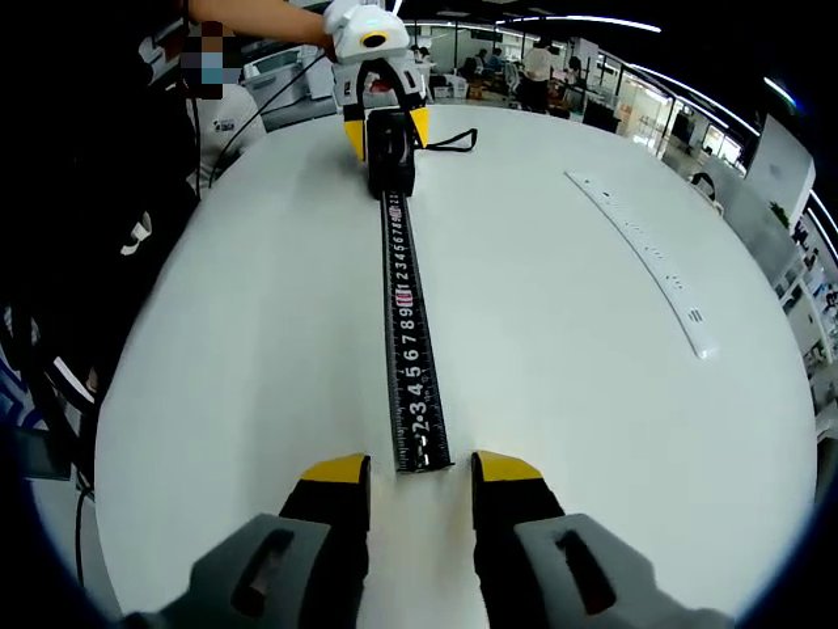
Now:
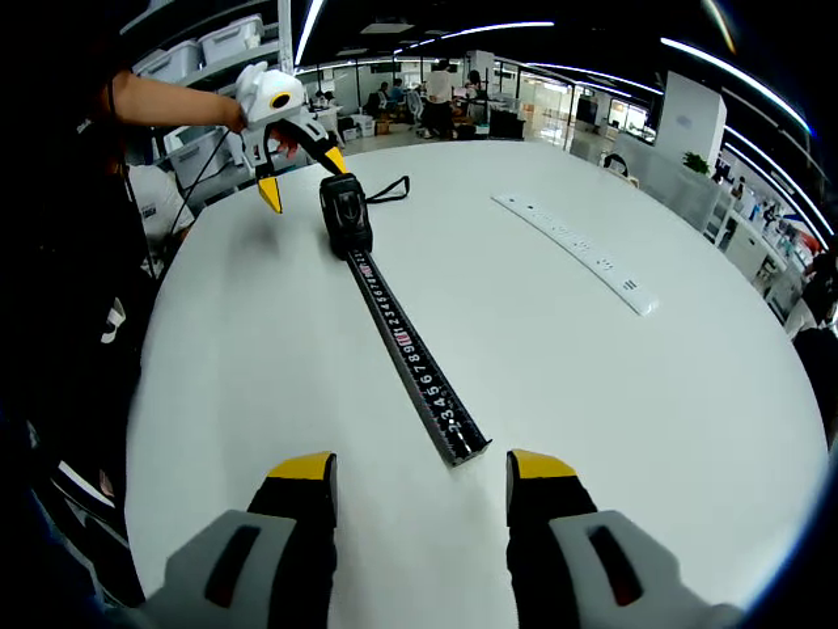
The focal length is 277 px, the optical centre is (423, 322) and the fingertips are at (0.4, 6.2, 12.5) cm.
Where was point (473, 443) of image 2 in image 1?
[434, 455]
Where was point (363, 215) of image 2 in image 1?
[407, 154]
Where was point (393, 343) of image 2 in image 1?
[389, 301]
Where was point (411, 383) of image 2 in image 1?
[390, 355]
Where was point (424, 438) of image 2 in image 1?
[385, 427]
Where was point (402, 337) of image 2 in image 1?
[404, 296]
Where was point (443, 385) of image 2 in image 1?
[427, 369]
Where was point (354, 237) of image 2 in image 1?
[392, 176]
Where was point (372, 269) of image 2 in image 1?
[403, 213]
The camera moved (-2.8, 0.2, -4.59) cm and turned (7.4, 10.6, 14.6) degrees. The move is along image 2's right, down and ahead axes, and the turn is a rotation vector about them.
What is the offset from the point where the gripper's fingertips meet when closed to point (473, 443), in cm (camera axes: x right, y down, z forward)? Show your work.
Match in image 1: (434, 455)
Lens distortion: small
Without the rotation = (434, 455) rotated by (-7.4, -10.6, -14.6) degrees = (422, 501)
Parallax in y = 501 − 443 = 58 px
Pixels from centre = 501 − 322 = 179 px
Depth = (focal length × move down − pixels from centre × move ahead) / parallax = (277 × 0.2 − 179 × (-4.59)) / 58 = (55.4 − (-821.61)) / 58 = 877.01 / 58 = 15.1 cm
Right of the camera ≈ 2.9 cm
Down from the camera ≈ 7.1 cm
Offset = (right, down, depth) − fingertips = (2.9, 7.1, 15.1) − (0.4, 6.2, 12.5) = (2.5, 0.9, 2.6) cm
If I closed now, would that point be between the fingertips? no
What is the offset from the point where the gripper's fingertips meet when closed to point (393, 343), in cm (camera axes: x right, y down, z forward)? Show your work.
Match in image 1: (389, 301)
Lens distortion: small
Without the rotation = (389, 301) rotated by (-7.4, -10.6, -14.6) degrees = (336, 353)
Parallax in x = 336 − 393 = -57 px
Pixels from centre = 336 − 423 = -87 px
Depth = (focal length × move right − pixels from centre × move ahead) / parallax = (277 × (-2.8) − (-87) × (-4.59)) / (-57) = (-775.6 − 399.33) / (-57) = -1174.93 / (-57) = 20.6 cm
Right of the camera = (x − centre x) × depth / focal length = (393 − 423) × 20.6 / 277 = -2.2 cm
Down from the camera = (y − centre y) × depth / focal length = (343 − 322) × 20.6 / 277 = 1.6 cm
Offset = (right, down, depth) − fingertips = (-2.2, 1.6, 20.6) − (0.4, 6.2, 12.5) = (-2.6, -4.6, 8.1) cm
If I closed now, would that point be between the fingertips? no
